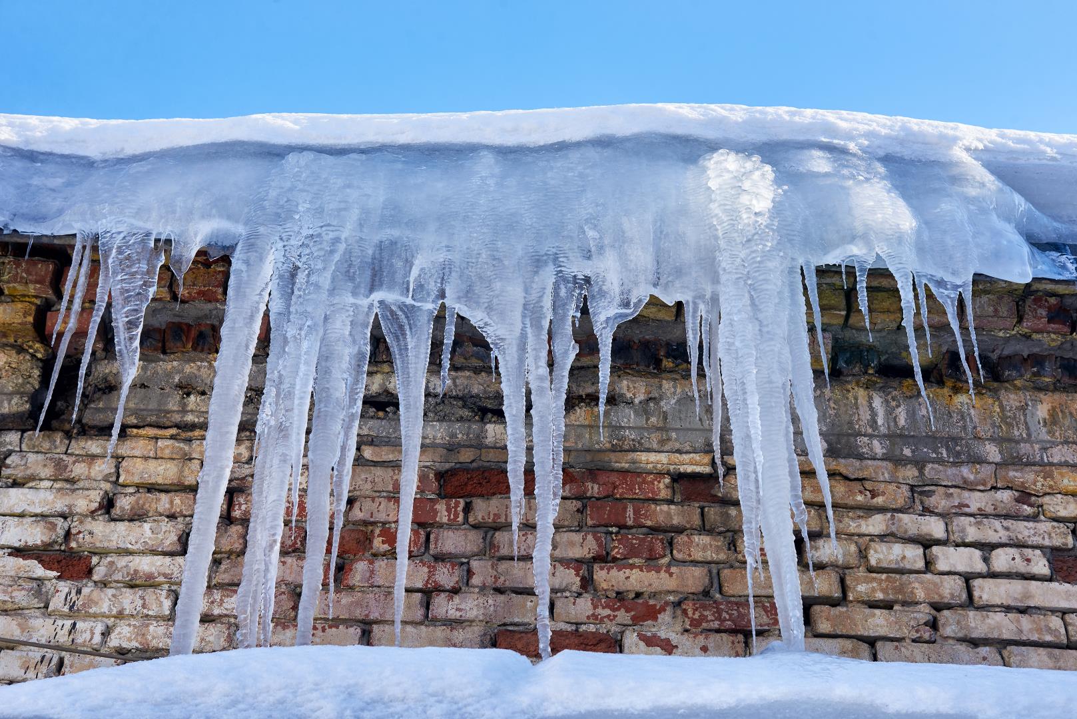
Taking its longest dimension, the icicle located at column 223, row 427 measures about 0.75 m.
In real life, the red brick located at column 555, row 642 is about 0.25 m long.
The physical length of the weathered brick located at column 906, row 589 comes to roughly 0.25 m.
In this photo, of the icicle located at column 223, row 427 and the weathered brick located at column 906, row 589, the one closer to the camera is the icicle.
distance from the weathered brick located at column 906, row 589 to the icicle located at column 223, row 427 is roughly 1.42 m
